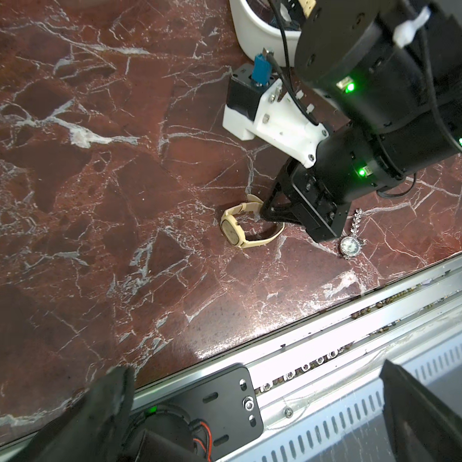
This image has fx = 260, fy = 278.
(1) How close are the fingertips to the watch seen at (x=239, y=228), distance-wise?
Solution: 20.1cm
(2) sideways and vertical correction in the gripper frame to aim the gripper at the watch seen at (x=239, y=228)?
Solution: left 1.9cm, down 4.1cm
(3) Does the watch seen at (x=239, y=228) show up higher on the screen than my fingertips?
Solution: yes
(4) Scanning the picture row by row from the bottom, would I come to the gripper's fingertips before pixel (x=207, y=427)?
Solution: no
